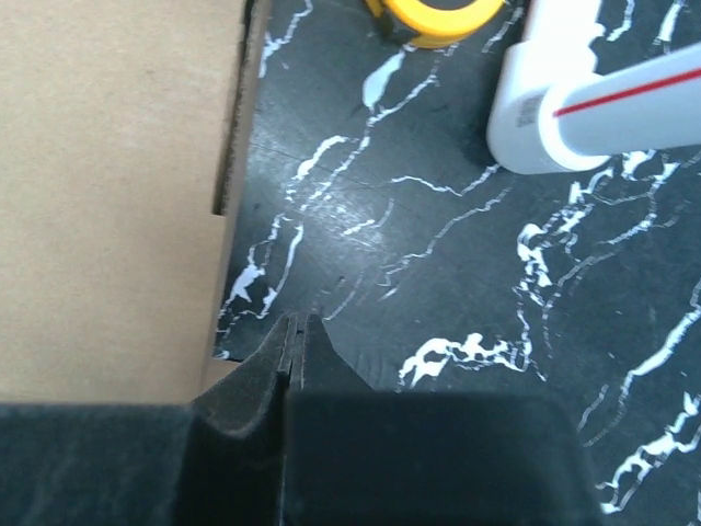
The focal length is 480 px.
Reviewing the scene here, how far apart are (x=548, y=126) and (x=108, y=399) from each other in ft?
0.546

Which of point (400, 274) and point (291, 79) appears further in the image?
point (400, 274)

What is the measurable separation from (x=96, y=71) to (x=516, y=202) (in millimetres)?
176

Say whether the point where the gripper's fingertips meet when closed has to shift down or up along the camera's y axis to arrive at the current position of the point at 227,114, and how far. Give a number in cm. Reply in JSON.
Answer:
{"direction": "up", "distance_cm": 6.1}

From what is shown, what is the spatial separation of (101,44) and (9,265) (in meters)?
0.064

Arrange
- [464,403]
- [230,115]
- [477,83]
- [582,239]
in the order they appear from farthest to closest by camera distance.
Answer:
[582,239], [477,83], [230,115], [464,403]

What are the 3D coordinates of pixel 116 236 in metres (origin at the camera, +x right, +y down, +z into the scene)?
(-0.065, -0.007, 0.128)

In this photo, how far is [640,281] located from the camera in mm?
243

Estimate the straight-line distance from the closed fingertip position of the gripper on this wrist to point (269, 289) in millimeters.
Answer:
57

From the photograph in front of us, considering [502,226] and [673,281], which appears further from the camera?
[673,281]

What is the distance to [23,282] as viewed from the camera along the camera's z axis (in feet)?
0.406

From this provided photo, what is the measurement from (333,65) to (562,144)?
94 mm

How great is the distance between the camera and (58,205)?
12.3 centimetres

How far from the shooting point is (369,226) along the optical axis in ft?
0.682

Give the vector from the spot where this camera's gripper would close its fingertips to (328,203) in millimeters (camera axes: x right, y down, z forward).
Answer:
(7, -44, 54)

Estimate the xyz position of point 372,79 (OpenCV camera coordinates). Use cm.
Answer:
(0.9, -7.7, 19.9)

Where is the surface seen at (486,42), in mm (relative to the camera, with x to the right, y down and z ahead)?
(58, -95, 208)

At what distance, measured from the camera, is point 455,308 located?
22.3cm

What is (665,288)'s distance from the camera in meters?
0.247

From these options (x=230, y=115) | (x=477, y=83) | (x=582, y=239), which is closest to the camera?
(x=230, y=115)

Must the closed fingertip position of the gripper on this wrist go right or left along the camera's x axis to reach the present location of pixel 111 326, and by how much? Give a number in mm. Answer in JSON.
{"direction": "left", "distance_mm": 52}

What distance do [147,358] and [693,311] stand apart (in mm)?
264

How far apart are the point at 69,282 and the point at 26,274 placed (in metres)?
0.011

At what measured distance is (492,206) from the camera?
0.220 meters

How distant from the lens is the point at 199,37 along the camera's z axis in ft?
0.417

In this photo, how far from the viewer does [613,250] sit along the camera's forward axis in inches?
9.35

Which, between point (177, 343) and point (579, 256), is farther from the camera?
point (579, 256)
